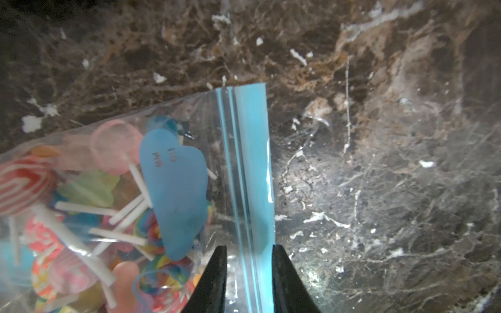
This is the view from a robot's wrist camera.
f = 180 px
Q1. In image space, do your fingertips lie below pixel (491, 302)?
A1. no

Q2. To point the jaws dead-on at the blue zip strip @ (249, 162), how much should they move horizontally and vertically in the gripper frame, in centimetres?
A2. right by 0.1 centimetres, then up by 4.1 centimetres

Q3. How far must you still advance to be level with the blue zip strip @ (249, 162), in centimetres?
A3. 2.3 centimetres

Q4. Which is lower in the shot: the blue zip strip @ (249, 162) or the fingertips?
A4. the fingertips

